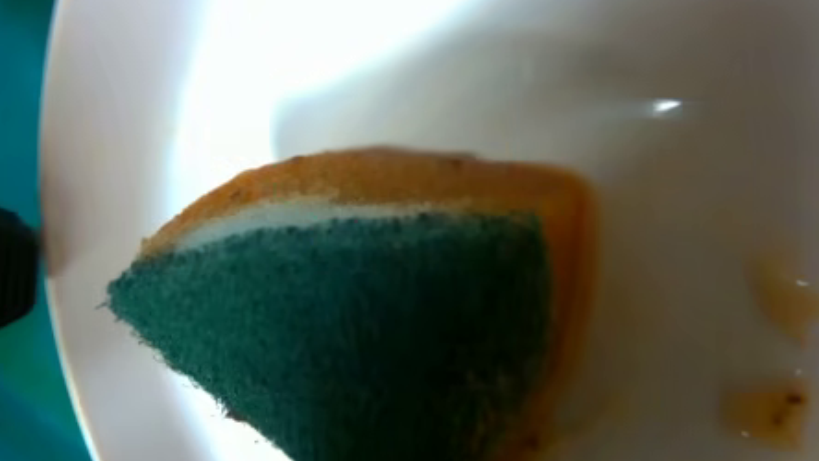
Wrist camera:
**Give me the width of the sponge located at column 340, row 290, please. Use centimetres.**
4.5

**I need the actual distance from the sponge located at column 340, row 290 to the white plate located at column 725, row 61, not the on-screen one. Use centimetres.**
5.0

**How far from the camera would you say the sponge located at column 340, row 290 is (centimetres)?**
6.1

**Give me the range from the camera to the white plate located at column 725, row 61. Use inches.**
2.6

